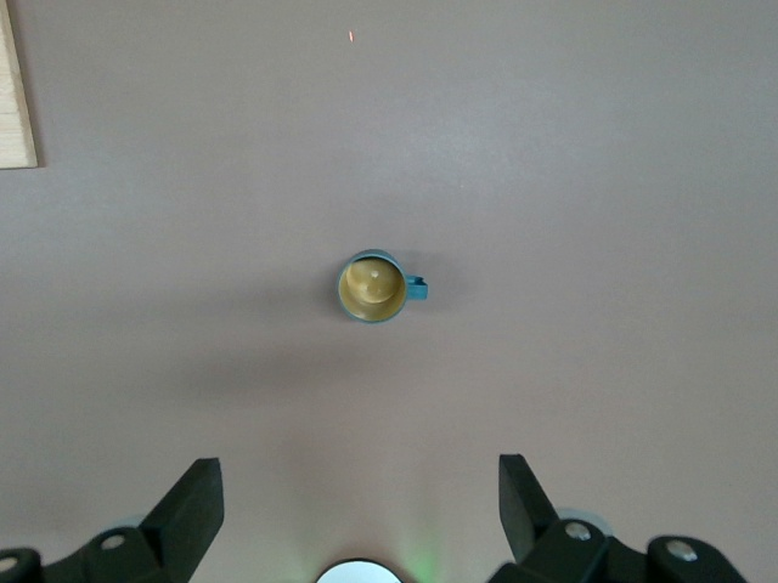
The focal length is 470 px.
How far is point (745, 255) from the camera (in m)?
0.625
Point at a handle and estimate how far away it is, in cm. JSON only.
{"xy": [417, 288], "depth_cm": 60.1}
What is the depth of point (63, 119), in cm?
59.5
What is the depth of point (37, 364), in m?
0.654
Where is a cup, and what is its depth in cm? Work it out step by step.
Pixel: (373, 286)
Opposite edges: (359, 252), (395, 314)
Size in the image = √((395 - 359)² + (314 - 252)²) = 72 px
Physical size ≈ 9.0 cm
Distance = focal length · physical size / size in the image = 470 · 9.0 / 72 = 58.8 cm
